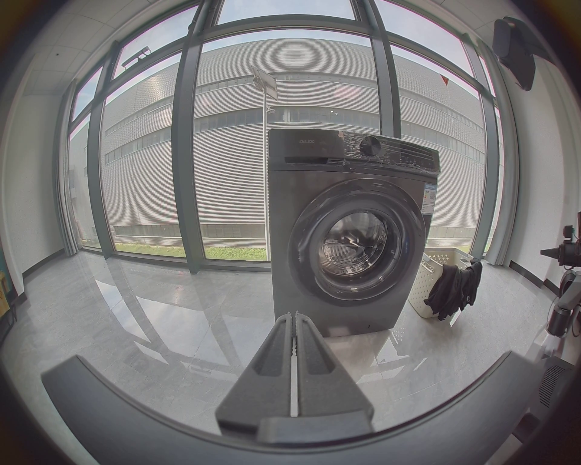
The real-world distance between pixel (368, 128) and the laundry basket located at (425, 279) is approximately 1035 millimeters.
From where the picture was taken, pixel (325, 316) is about 584 millimeters away.
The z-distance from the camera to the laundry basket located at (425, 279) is 669 millimeters.
